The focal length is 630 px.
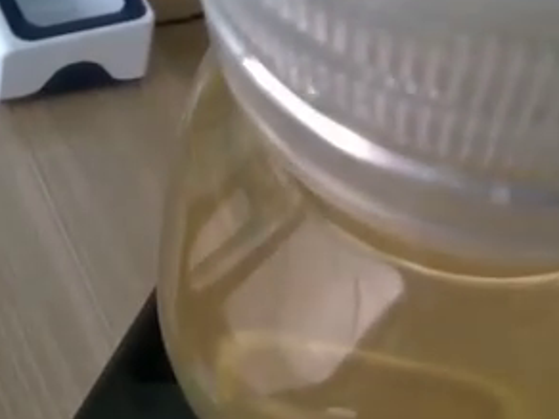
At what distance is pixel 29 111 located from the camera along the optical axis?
18.09 inches

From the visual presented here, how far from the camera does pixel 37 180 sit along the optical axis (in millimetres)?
435

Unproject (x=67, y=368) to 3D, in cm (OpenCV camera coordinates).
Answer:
(-12.4, 9.4, 38.3)

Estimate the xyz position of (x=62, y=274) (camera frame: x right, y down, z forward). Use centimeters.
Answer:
(-13.5, 4.1, 40.9)

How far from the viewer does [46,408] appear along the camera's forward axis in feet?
1.21

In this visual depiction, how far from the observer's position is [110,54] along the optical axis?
0.47 meters

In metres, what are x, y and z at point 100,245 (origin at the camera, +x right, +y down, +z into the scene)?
(-0.117, 0.024, 0.428)

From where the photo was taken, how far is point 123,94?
1.629ft

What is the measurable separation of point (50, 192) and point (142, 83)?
0.12 m

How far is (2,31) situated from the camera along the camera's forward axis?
419 mm

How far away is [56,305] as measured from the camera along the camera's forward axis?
398 mm

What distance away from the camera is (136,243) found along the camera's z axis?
43.7 cm

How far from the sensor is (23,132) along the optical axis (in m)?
0.45
